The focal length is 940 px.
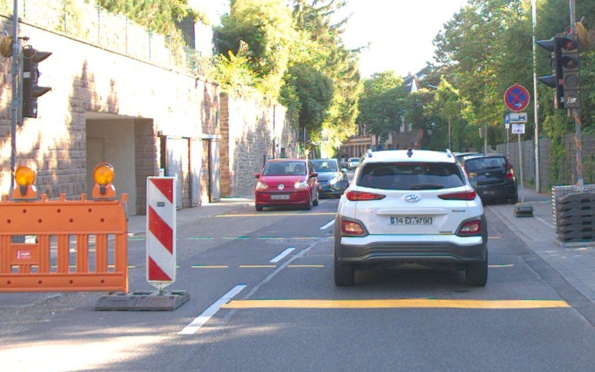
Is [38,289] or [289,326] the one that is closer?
[289,326]

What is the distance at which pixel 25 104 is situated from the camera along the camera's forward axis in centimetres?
1618

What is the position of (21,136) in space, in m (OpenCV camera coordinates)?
(-4.96, -0.87, 17.58)

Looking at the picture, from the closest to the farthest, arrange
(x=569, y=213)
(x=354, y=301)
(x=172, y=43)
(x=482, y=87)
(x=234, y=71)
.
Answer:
(x=354, y=301)
(x=569, y=213)
(x=172, y=43)
(x=234, y=71)
(x=482, y=87)

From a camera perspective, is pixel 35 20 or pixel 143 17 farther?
pixel 143 17

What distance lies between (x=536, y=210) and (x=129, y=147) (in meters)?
10.9

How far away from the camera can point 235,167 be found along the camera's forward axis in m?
35.8

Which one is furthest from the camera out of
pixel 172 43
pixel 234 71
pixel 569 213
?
pixel 234 71

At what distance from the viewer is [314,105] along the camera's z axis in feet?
176

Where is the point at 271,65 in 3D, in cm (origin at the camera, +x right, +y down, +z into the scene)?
(-109, -493, 4028)

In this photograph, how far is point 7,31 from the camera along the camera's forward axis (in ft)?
56.0

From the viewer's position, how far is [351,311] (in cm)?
937

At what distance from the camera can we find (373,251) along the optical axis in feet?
33.8

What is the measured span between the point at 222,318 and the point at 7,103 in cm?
928

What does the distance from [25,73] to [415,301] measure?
880 cm

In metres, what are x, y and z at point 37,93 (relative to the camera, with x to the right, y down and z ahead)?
(-4.32, -1.49, 16.14)

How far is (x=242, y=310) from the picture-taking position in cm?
954

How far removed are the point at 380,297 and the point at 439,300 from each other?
2.36ft

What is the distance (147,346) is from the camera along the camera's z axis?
780 cm

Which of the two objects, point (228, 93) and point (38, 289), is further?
point (228, 93)

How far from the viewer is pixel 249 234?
62.5ft

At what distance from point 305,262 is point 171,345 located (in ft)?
20.1

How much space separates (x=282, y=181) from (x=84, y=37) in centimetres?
760
